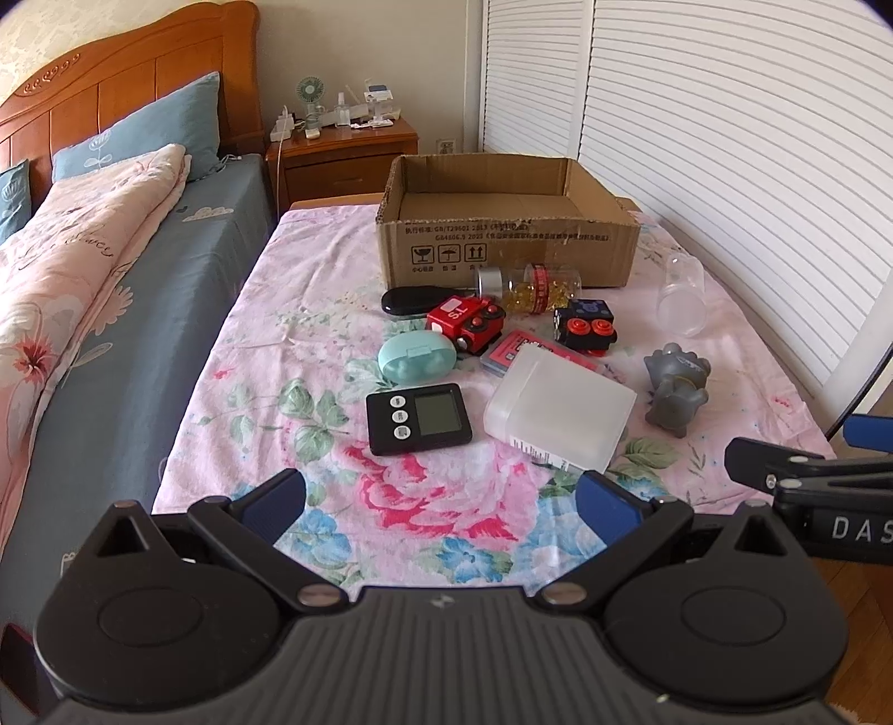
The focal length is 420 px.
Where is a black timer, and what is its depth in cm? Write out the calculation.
Location: (413, 419)
Edges: (368, 426), (466, 412)
Apparent size = √((466 − 368)² + (426 − 412)²) = 99 px
Actual size ≈ 6.8 cm
Depth = focal length × actual size ÷ apparent size = 420 × 6.8 ÷ 99 = 28.8 cm
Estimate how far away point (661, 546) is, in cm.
7.1
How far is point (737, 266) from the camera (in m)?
0.51
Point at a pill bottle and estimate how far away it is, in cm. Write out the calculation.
Location: (534, 288)
Edges: (529, 264), (529, 313)
Apparent size = 313 − 264 = 49 px
Actual size ≈ 4.4 cm
Depth = focal length × actual size ÷ apparent size = 420 × 4.4 ÷ 49 = 37.7 cm
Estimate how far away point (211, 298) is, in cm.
61.7
